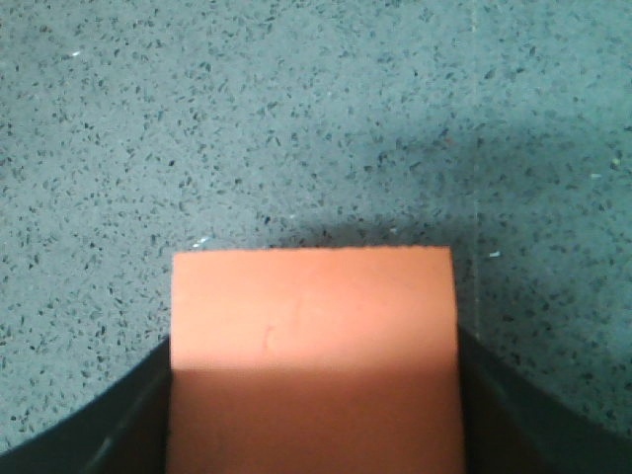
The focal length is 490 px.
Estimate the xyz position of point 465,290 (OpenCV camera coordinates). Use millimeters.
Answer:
(50, 21, 159)

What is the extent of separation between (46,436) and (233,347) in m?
0.03

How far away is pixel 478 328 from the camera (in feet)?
0.51

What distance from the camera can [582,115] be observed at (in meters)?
0.17

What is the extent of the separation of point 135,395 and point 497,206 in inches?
5.02

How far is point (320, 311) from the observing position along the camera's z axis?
3.79 inches

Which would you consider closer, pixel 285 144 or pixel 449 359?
pixel 449 359

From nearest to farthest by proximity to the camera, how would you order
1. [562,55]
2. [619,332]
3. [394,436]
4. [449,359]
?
[394,436] → [449,359] → [619,332] → [562,55]

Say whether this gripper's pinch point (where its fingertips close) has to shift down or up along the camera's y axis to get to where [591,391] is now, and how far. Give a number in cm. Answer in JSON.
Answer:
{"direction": "down", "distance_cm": 1.8}

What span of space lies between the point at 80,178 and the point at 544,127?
168 mm

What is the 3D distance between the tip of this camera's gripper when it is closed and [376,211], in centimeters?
6.6

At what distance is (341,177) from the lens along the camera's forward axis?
17.2 centimetres

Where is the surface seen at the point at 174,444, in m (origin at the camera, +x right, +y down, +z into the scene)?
(-0.019, 0.030, 0.068)

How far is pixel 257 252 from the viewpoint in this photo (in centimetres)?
10.1

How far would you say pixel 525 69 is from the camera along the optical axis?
17.3 centimetres

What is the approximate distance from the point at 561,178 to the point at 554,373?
63 mm

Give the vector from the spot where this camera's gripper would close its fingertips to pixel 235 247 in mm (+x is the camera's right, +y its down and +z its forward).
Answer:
(-30, -24, 54)

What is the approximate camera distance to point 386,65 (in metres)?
0.18

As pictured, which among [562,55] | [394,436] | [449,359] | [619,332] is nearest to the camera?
[394,436]

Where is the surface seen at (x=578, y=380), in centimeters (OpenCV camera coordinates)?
(8.1, 4.7, 14.9)

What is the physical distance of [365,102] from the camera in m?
0.18

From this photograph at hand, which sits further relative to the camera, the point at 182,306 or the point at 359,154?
the point at 359,154

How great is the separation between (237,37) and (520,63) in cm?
10.5

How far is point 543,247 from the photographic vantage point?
0.521ft

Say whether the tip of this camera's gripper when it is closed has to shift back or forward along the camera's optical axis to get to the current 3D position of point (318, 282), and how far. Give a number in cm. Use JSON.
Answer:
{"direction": "back", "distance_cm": 1.8}

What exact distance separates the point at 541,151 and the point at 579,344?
63 mm

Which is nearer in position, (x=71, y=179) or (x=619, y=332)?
(x=619, y=332)
